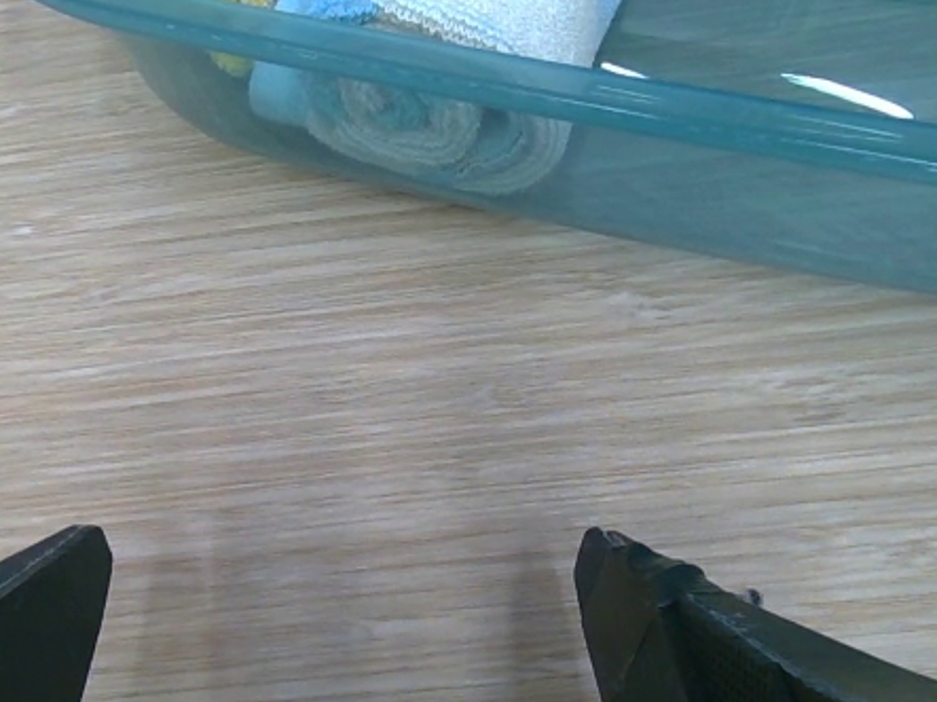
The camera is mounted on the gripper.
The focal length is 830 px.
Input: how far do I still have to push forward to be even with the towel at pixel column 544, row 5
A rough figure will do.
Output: 0.09 m
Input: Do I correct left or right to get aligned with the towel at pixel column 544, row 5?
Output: Right
